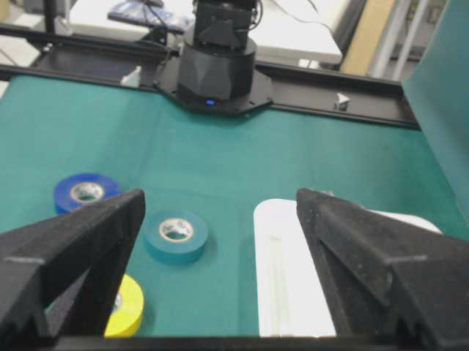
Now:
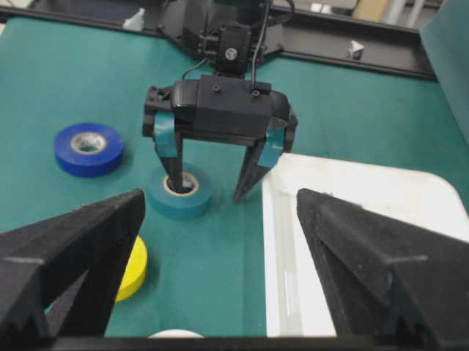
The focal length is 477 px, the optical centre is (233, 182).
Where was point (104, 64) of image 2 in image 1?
[102, 118]
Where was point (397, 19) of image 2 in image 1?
[383, 72]
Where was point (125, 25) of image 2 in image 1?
[123, 82]
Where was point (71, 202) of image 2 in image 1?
hidden
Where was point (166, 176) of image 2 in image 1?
[162, 222]
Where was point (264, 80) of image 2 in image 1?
[254, 129]
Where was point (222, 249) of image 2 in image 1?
[216, 293]
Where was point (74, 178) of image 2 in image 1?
hidden
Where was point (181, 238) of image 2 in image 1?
[176, 282]
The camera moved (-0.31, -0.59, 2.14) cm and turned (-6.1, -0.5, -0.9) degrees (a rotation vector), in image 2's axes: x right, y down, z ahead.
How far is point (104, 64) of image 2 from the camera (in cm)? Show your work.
Same point in image 1: (102, 118)
Lens distortion: small
With the camera's turn undone = (102, 118) rotated by (6.1, 0.5, 0.9) degrees = (105, 63)
Shift in x = 105 - 104 = 1 px, too small to triangulate
Depth ≈ 66.4 cm
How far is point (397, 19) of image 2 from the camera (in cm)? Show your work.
Same point in image 1: (383, 72)
Lens distortion: small
With the camera's turn undone = (383, 72) rotated by (6.1, 0.5, 0.9) degrees = (394, 19)
Shift in x = 394 - 397 = -3 px, too small to triangulate
Depth ≈ 217.3 cm
